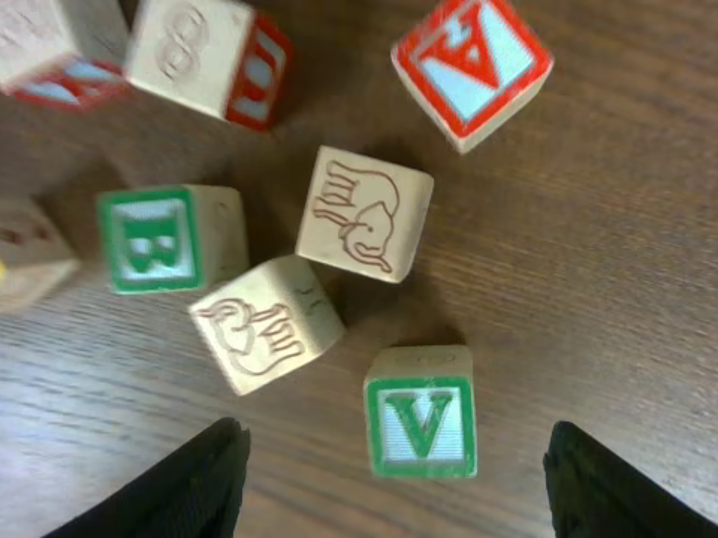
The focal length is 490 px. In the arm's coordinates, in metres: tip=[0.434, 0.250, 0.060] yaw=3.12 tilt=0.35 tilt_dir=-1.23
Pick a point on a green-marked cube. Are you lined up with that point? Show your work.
Green-marked cube: at (419, 390)
Spot straight below the gripper: (412, 380)
Error right in the image ≈ 0.002 m
Error up in the image ≈ -0.003 m
Image right, in the arm's axes = (cos(yaw), sin(yaw)) = (cos(3.12), sin(3.12)) = (-1.000, 0.022)
Image up, in the arm's axes = (-sin(yaw), cos(yaw)) = (-0.022, -1.000)
Move = error right × image right + error up × image up = 0.002 × (-1.000, 0.022) + (-0.003) × (-0.022, -1.000) = (-0.002, 0.003) m
Goal = tip + move = (0.434, 0.250) + (-0.002, 0.003) = (0.432, 0.253) m
Length of the move = √((-0.002)² + 0.003²) = 0.004 m
Lined up (within 0.02 m)? 0.004 < 0.02, so yes
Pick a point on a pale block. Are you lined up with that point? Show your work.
Pale block: at (370, 195)
Spot straight below the gripper: (412, 380)
Error right in the image ≈ -0.012 m
Error up in the image ≈ 0.050 m
Image right, in the arm's axes = (cos(yaw), sin(yaw)) = (cos(3.12), sin(3.12)) = (-1.000, 0.022)
Image up, in the arm's axes = (-sin(yaw), cos(yaw)) = (-0.022, -1.000)
Move = error right × image right + error up × image up = -0.012 × (-1.000, 0.022) + 0.050 × (-0.022, -1.000) = (0.011, -0.050) m
Goal = tip + move = (0.434, 0.250) + (0.011, -0.050) = (0.445, 0.200) m
Length of the move = √(0.011² + (-0.050)²) = 0.051 m
Lined up (within 0.02 m)? 0.051 ≥ 0.02, so no
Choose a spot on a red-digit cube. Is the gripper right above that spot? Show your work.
Red-digit cube: at (473, 60)
Spot straight below the gripper: (412, 380)
Error right in the image ≈ 0.015 m
Error up in the image ≈ 0.083 m
Image right, in the arm's axes = (cos(yaw), sin(yaw)) = (cos(3.12), sin(3.12)) = (-1.000, 0.022)
Image up, in the arm's axes = (-sin(yaw), cos(yaw)) = (-0.022, -1.000)
Move = error right × image right + error up × image up = 0.015 × (-1.000, 0.022) + 0.083 × (-0.022, -1.000) = (-0.017, -0.083) m
Goal = tip + move = (0.434, 0.250) + (-0.017, -0.083) = (0.417, 0.167) m
Length of the move = √((-0.017)² + (-0.083)²) = 0.085 m
Lined up (within 0.02 m)? 0.085 ≥ 0.02, so no
